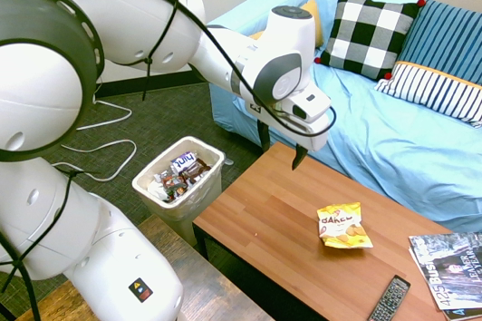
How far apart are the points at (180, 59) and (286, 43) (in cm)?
24.0
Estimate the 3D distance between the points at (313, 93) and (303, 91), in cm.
2.1
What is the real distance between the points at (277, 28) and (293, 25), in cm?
2.5
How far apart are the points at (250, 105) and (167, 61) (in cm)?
41.9
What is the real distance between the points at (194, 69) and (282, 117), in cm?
20.7
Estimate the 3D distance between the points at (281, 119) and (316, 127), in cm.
9.0
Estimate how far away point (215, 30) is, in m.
0.587
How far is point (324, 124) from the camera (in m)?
0.678
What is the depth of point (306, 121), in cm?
66.4
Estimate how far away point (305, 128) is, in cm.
69.2
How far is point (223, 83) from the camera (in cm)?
59.6
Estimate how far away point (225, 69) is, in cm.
57.3
